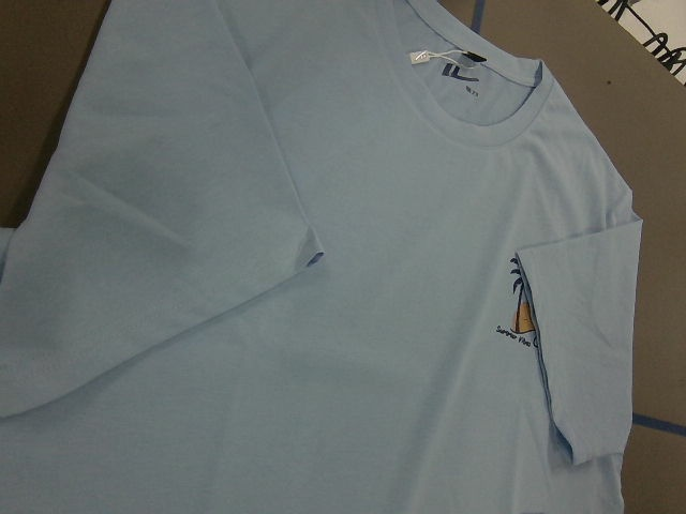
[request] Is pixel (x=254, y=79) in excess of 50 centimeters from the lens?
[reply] no
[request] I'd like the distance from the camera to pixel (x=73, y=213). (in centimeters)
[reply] 23.7 centimeters
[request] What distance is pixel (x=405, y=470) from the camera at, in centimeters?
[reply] 32.3 centimeters
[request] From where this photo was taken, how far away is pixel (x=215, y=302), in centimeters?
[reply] 26.8 centimeters
